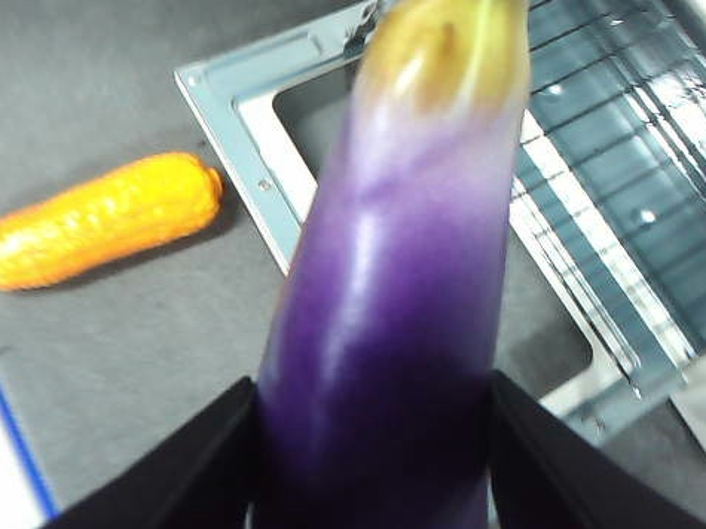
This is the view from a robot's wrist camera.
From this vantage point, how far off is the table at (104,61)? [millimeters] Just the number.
419
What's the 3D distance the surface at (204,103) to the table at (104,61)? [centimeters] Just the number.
9.0
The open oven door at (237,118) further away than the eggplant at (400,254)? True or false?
True.
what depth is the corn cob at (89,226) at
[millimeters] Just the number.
346
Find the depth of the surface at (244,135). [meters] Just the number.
0.373
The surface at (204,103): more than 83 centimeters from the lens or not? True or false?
False.
